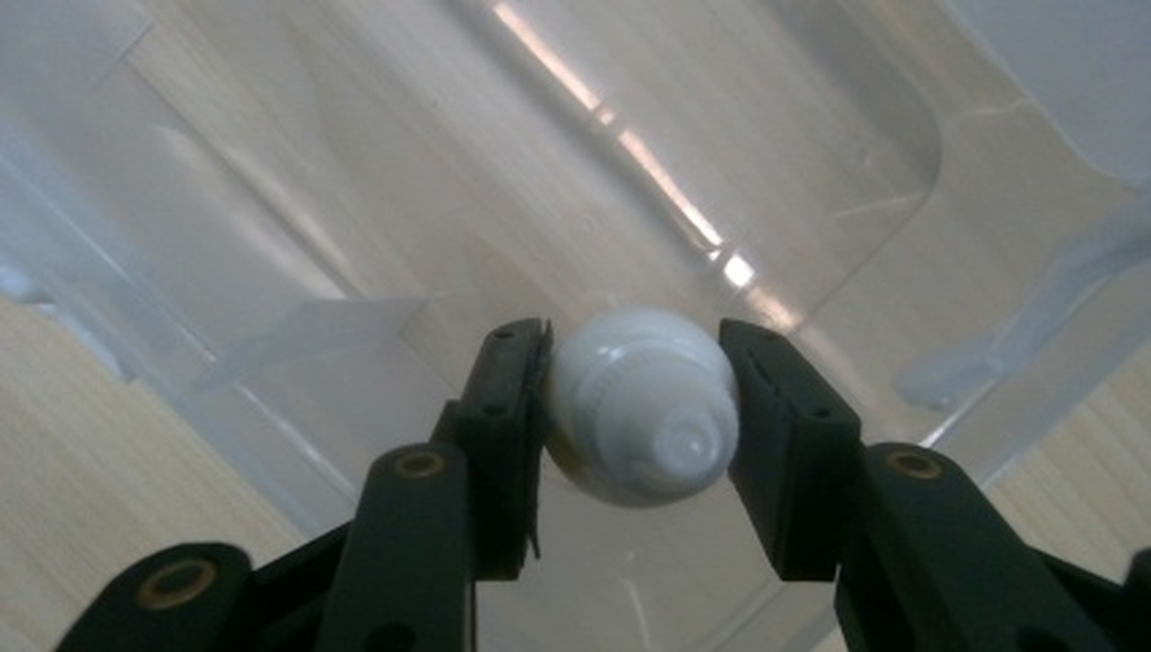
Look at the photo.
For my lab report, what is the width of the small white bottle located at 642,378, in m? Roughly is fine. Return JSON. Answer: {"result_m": 0.03}
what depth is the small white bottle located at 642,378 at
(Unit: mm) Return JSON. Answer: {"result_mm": 80}
